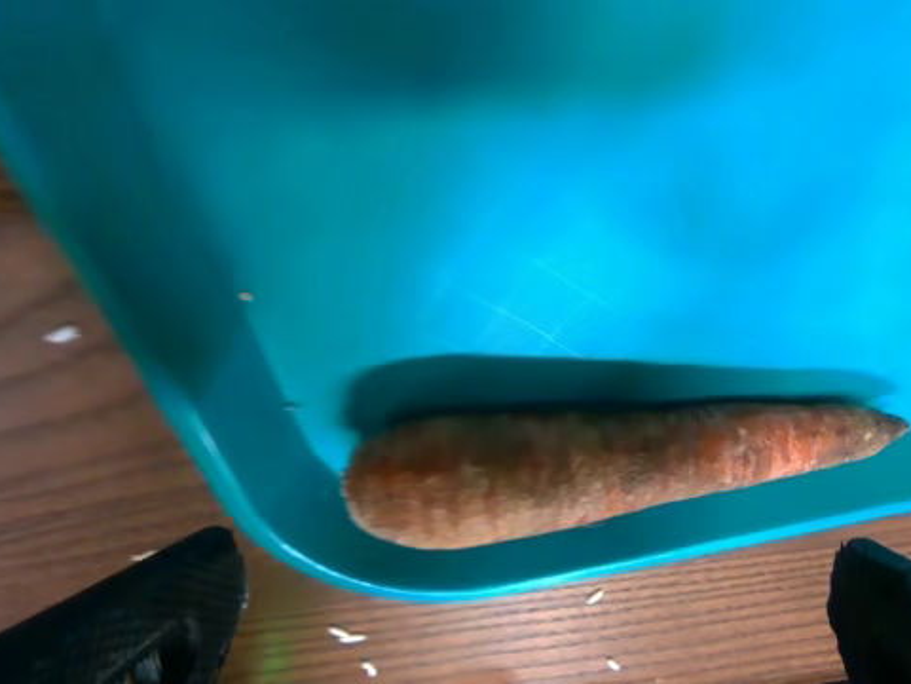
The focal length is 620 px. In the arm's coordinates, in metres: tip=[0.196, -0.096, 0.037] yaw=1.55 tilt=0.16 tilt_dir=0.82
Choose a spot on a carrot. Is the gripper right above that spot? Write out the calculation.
Carrot: pixel (615, 466)
Where the gripper would land: (515, 426)
Gap right in the picture ≈ 0.019 m
Gap up in the picture ≈ -0.008 m
Picture right, in the arm's axes = (cos(yaw), sin(yaw)) = (cos(1.55), sin(1.55)) = (0.021, 1.000)
Picture up, in the arm's axes = (-sin(yaw), cos(yaw)) = (-1.000, 0.021)
Move = gap right × picture right + gap up × picture up = 0.019 × (0.021, 1.000) + (-0.008) × (-1.000, 0.021) = (0.008, 0.019) m
Goal = tip + move = (0.196, -0.096) + (0.008, 0.019) = (0.204, -0.077) m
Distance to move = √(0.008² + 0.019²) = 0.021 m
Lined up (within 0.02 m)? 0.021 ≥ 0.02, so no
